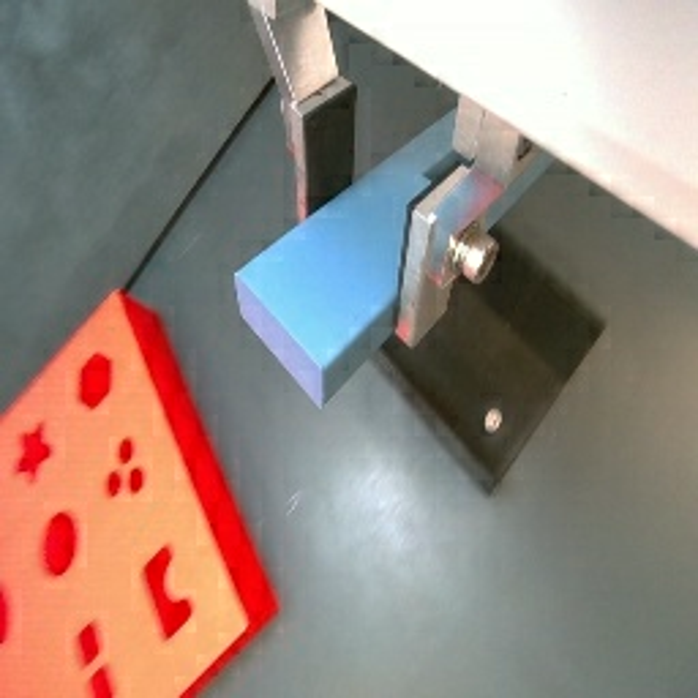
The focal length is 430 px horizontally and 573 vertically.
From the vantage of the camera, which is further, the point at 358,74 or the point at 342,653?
the point at 358,74

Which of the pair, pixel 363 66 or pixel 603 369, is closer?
pixel 603 369

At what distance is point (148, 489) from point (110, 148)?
9.00 inches

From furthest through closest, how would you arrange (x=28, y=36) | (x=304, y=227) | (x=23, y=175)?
1. (x=23, y=175)
2. (x=28, y=36)
3. (x=304, y=227)

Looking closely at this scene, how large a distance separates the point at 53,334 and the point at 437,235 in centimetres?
41.0

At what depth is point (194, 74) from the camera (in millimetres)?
379

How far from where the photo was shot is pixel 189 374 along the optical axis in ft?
1.232

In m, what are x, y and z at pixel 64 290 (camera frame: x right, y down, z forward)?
(-0.256, -0.043, 0.391)

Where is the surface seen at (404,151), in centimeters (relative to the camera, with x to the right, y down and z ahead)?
(2.7, -6.4, 18.1)

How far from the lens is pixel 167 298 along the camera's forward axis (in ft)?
1.307

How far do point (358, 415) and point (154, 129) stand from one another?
0.871 ft

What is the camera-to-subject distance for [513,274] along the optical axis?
28.2cm

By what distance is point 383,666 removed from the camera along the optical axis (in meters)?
0.288

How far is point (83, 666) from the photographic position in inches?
11.71

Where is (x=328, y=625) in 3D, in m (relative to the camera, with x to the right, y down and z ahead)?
(-0.009, 0.147, 0.303)

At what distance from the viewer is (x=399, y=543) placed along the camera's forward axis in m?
0.300

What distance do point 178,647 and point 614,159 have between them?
1.021 ft

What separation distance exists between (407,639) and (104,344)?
11.26 inches

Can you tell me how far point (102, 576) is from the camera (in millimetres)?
306

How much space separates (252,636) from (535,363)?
24.8cm

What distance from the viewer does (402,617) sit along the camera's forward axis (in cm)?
29.0

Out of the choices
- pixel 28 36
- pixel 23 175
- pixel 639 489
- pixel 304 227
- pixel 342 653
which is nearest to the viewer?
pixel 304 227

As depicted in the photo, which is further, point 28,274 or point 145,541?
point 28,274
